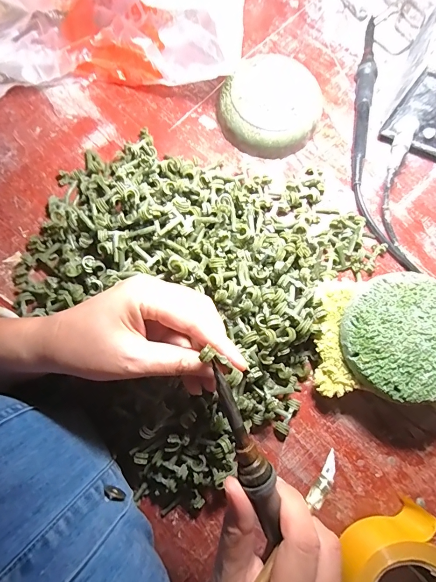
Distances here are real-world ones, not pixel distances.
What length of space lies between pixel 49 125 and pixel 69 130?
0.023m

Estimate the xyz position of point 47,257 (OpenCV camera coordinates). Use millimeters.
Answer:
(-165, -32, 329)

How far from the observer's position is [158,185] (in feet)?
1.094

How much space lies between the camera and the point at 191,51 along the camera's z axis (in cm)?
35.4

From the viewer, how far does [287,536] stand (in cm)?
19.4

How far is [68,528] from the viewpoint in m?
0.199

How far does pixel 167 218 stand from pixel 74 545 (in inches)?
9.24

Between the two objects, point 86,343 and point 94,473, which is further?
point 94,473

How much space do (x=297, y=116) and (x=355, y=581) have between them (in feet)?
1.322

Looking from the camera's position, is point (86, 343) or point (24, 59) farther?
point (24, 59)

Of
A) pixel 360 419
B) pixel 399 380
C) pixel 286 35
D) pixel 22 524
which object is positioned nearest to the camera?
pixel 22 524

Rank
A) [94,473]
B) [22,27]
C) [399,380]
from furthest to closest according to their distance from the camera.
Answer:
1. [22,27]
2. [399,380]
3. [94,473]

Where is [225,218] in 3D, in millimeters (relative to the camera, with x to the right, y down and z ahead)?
(7, -69, 324)

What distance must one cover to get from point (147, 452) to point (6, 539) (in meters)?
0.113

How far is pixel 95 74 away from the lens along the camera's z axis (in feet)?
1.270

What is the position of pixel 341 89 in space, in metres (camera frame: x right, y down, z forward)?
(0.141, -0.230, 0.389)

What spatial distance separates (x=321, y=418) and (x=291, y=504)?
0.121 m

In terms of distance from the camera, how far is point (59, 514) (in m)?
0.201

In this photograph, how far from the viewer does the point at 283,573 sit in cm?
18.6

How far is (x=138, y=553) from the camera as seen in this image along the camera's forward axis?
224 millimetres

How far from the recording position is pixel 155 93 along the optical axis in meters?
0.385

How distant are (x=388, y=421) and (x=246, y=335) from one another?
161 millimetres

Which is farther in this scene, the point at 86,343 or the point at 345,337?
the point at 345,337
